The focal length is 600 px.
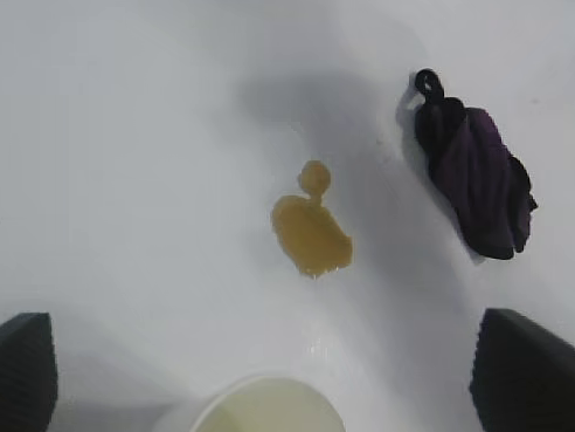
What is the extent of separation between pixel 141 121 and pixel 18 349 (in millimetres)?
210

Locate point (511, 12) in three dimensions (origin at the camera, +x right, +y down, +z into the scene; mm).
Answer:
(163, -149, 446)

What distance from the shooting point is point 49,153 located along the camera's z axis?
276 mm

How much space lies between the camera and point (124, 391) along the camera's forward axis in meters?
0.262

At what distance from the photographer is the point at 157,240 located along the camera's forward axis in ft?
0.942

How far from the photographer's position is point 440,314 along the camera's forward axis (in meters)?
0.347

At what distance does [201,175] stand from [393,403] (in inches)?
6.12

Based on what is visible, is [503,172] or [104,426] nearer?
[104,426]

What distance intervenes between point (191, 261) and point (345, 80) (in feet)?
0.489

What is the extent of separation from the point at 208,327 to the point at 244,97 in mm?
126

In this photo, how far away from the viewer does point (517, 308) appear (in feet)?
1.220

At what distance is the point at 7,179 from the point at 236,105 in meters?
0.122

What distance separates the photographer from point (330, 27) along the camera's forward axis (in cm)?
36.8

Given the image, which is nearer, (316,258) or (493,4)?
(316,258)

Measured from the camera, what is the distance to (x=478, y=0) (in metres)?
0.434

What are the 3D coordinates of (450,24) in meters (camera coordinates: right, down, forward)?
(0.111, -0.130, 0.414)

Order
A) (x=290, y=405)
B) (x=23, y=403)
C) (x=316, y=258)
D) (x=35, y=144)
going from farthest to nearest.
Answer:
(x=316, y=258) → (x=35, y=144) → (x=290, y=405) → (x=23, y=403)

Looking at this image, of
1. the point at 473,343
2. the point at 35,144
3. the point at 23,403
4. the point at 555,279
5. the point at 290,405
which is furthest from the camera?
the point at 555,279

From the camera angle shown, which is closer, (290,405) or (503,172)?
(290,405)

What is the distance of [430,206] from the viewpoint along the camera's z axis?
14.26 inches

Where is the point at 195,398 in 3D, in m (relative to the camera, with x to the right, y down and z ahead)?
(-0.042, 0.083, 0.276)

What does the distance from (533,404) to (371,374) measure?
0.730ft

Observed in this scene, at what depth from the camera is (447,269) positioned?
1.169 ft
